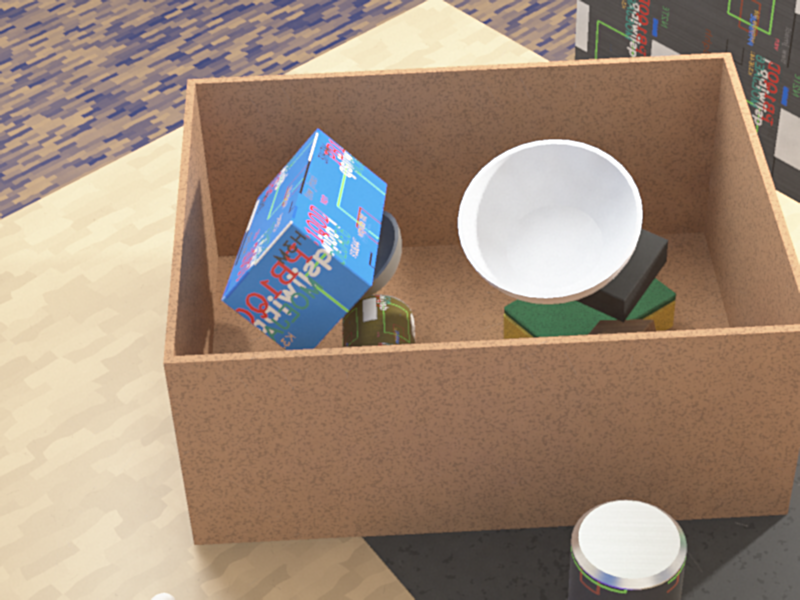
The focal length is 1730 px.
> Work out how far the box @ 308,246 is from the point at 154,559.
Roughly 0.25m.
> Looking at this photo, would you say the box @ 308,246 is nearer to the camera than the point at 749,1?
Yes.
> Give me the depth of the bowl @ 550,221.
Roughly 1.19m.
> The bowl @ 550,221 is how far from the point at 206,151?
Roughly 0.28m.
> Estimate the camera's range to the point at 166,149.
Roughly 1.49m.
